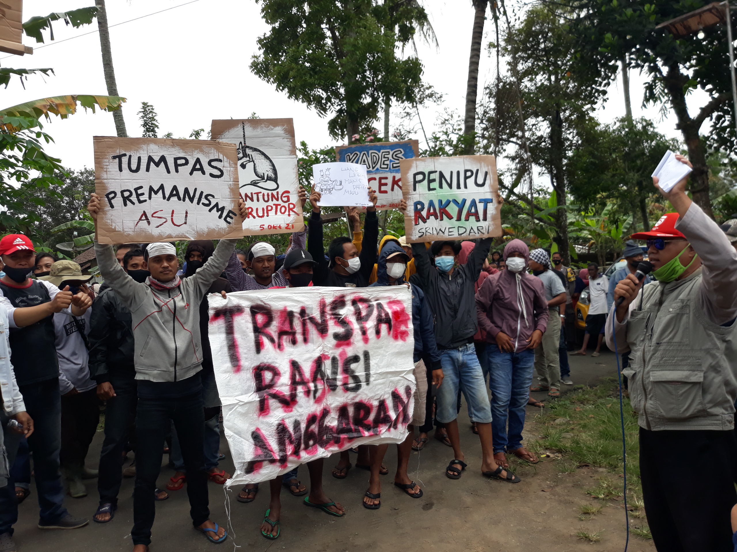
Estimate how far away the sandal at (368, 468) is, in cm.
418.0
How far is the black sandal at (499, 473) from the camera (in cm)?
399.8
